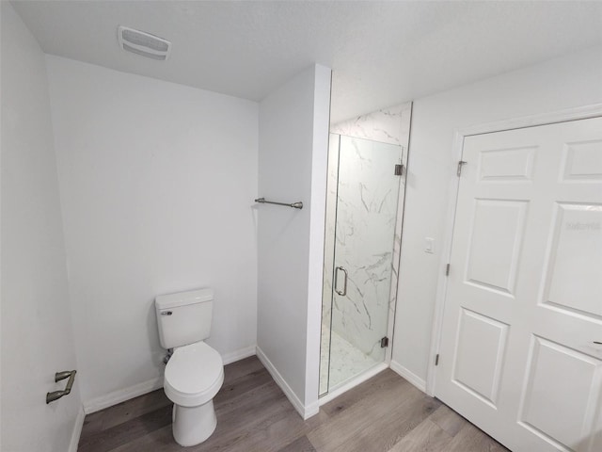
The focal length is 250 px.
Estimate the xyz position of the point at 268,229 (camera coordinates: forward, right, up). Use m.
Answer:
(2.12, -0.27, -0.03)

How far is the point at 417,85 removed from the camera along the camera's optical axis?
1729 mm

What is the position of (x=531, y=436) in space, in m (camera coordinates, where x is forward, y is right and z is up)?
(1.47, 1.34, -1.22)

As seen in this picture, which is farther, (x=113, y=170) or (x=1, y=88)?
(x=113, y=170)

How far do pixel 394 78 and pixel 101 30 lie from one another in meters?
1.63

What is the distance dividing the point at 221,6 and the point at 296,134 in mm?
762

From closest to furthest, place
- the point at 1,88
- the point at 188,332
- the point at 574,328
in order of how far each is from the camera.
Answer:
the point at 1,88, the point at 574,328, the point at 188,332

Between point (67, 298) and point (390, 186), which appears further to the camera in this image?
point (390, 186)

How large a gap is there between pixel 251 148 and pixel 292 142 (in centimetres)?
57

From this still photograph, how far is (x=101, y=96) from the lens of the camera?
159 centimetres

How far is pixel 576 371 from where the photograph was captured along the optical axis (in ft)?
4.28

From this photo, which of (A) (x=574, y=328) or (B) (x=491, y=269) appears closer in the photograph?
(A) (x=574, y=328)

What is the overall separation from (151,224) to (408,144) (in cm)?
206

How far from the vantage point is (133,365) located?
1.88 meters

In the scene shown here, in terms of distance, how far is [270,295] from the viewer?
84.9 inches

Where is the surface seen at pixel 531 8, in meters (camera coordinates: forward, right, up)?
(1.00, 0.92, 0.86)

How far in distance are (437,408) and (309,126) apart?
2191 mm

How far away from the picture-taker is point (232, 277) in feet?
7.29

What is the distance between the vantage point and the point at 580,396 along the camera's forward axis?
1296mm

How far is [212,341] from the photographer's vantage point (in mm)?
2199

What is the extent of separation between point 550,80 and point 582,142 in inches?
14.8

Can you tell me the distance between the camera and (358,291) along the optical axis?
2.22 m

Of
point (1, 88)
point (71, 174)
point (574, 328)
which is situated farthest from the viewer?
point (71, 174)
